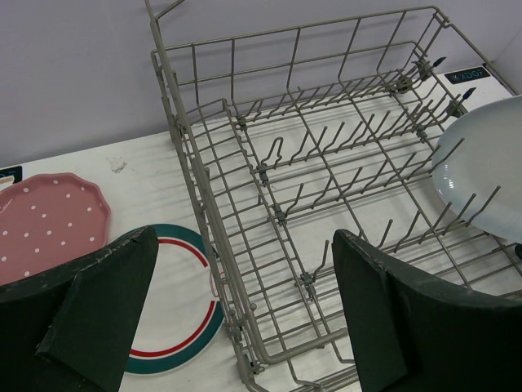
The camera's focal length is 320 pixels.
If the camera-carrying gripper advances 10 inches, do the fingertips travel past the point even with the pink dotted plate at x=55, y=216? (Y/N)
Y
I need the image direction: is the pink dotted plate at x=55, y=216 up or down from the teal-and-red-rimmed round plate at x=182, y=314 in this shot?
up
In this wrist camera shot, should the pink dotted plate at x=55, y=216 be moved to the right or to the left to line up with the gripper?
right
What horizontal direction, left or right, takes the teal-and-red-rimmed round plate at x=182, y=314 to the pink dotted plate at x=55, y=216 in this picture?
left
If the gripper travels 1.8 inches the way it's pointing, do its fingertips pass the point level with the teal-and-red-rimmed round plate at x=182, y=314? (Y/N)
N
